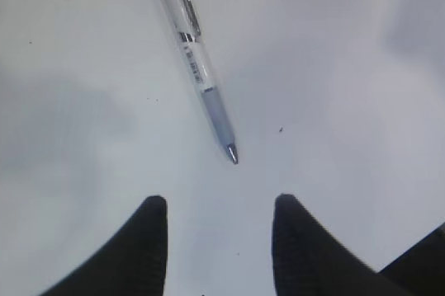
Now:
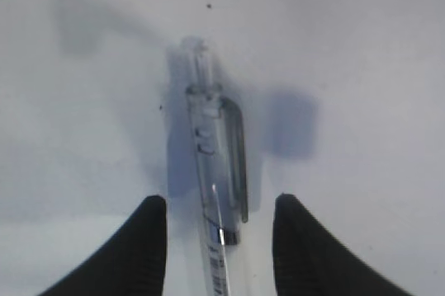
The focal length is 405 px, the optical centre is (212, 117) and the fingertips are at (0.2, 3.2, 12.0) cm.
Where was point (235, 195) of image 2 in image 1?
[190, 19]
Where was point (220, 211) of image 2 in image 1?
[182, 24]
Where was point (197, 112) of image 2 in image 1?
out of view
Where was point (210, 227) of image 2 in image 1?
[181, 36]
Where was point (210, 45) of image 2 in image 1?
out of view
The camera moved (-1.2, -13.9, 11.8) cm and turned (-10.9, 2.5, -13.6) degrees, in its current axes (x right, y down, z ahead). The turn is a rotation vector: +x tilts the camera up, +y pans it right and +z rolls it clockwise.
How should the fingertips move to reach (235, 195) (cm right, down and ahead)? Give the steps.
In image 1: (190, 19)
Lens distortion: small
Without the rotation = (190, 19) rotated by (10.9, -2.5, 13.6) degrees = (205, -72)
Disparity in y = -72 − 195 = -267 px
Pixels from centre = -72 − 117 = -189 px
Depth = (focal length × move down − pixels from centre × move ahead) ÷ disparity = (405 × (-13.9) − (-189) × 11.8) ÷ (-267) = (-5629.5 − (-2230.2)) ÷ (-267) = -3399.3 ÷ (-267) = 12.7 cm
Right of the camera = (x − centre x) × depth ÷ focal length = (235 − 212) × 12.7 ÷ 405 = 0.7 cm
Down from the camera = (y − centre y) × depth ÷ focal length = (195 − 117) × 12.7 ÷ 405 = 2.4 cm
From the fingertips = (right, down, depth) − fingertips = (0.7, 2.4, 12.7) − (0.2, 3.2, 12.0) = (0.5, -0.8, 0.7) cm
If I closed now, would that point be between the fingertips? maybe
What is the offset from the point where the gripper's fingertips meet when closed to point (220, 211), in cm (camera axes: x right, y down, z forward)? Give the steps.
In image 1: (182, 24)
Lens distortion: small
Without the rotation = (182, 24) rotated by (10.9, -2.5, 13.6) degrees = (196, -69)
Disparity in y = -69 − 211 = -280 px
Pixels from centre = -69 − 117 = -186 px
Depth = (focal length × move down − pixels from centre × move ahead) ÷ disparity = (405 × (-13.9) − (-186) × 11.8) ÷ (-280) = (-5629.5 − (-2194.8)) ÷ (-280) = -3434.7 ÷ (-280) = 12.3 cm
Right of the camera = (x − centre x) × depth ÷ focal length = (220 − 212) × 12.3 ÷ 405 = 0.2 cm
Down from the camera = (y − centre y) × depth ÷ focal length = (211 − 117) × 12.3 ÷ 405 = 2.9 cm
From the fingertips = (right, down, depth) − fingertips = (0.2, 2.9, 12.3) − (0.2, 3.2, 12.0) = (0.0, -0.3, 0.3) cm
If I closed now, would that point be between the fingertips? yes
